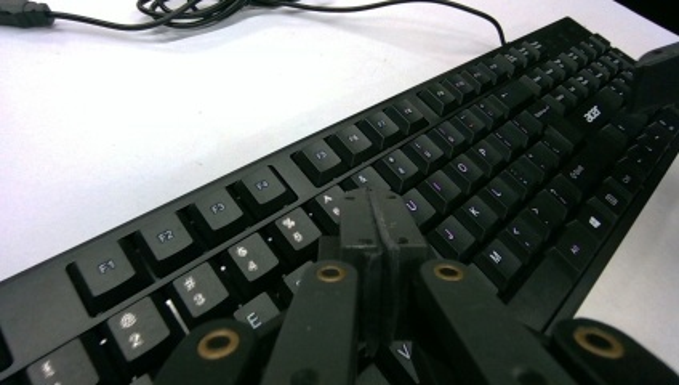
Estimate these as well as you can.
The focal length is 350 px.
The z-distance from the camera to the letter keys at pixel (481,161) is 6.7 inches.
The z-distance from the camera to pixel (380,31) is 10.1 inches.
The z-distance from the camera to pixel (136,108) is 6.7 inches.
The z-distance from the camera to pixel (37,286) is 4.0 inches.
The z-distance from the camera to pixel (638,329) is 6.3 inches.
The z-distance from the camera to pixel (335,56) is 8.9 inches.
